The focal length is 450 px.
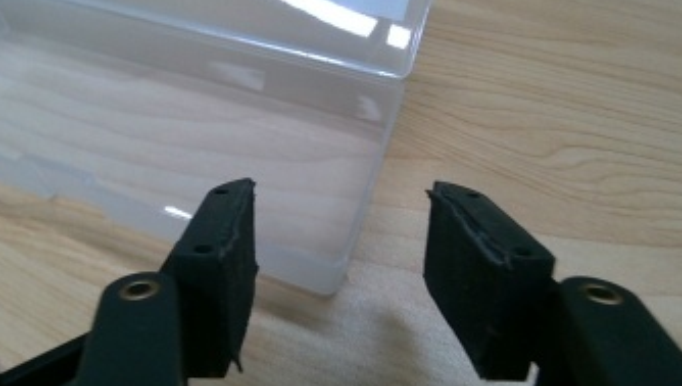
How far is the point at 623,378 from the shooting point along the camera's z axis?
53mm

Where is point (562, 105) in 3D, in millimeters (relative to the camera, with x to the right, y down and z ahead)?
(84, -33, 176)

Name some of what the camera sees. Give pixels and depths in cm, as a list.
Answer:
- box (127, 111): 15.6 cm

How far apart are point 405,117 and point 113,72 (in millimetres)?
114

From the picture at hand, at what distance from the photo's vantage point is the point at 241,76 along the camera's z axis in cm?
17.0

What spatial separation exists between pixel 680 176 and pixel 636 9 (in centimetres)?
10.1

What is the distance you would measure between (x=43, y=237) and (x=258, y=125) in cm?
7.7

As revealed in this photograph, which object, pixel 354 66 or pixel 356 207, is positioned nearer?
pixel 356 207

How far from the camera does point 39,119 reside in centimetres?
15.1

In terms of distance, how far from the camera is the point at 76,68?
16.7cm

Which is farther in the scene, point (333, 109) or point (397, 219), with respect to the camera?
point (333, 109)

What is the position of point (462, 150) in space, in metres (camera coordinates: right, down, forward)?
(0.042, -0.015, 0.158)

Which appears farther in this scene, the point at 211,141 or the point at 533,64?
the point at 533,64

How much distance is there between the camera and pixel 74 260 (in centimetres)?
12.2

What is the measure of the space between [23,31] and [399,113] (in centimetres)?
16.1

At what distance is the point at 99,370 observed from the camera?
4.9 centimetres

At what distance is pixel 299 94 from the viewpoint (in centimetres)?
16.7

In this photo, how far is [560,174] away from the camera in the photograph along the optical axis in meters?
0.15
